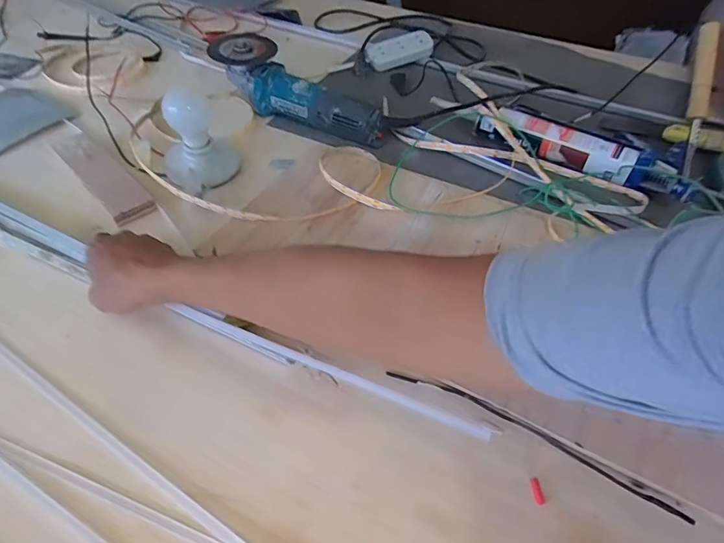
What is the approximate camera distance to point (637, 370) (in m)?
0.194

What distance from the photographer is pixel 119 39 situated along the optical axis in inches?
32.06

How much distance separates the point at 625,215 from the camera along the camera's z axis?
53.1 centimetres

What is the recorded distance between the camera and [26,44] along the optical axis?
31.51 inches

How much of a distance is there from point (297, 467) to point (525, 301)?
0.248m

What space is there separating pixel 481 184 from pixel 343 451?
0.408 meters

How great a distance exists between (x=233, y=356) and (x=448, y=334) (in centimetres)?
24.4

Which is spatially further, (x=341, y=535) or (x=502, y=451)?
(x=502, y=451)

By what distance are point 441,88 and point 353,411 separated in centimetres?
58.2

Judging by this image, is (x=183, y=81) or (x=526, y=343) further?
(x=183, y=81)

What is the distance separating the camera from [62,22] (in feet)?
2.835

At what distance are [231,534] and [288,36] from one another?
0.843 meters

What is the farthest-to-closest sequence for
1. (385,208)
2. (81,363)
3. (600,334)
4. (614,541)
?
(385,208), (81,363), (614,541), (600,334)

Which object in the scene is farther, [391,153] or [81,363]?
[391,153]

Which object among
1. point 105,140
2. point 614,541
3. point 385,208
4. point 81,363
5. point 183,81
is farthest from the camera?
point 183,81

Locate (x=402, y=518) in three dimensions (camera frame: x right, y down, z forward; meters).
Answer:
(0.031, 0.190, 0.341)

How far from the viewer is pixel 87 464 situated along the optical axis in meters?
0.364

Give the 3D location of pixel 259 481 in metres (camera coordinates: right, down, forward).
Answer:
(-0.083, 0.170, 0.358)

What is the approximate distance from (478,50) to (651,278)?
790 mm

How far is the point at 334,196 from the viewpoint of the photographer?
554 mm

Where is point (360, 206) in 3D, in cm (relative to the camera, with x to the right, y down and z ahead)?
(-0.2, -8.0, 54.2)

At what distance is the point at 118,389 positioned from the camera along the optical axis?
40.6 cm

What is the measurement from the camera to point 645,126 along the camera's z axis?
693 mm
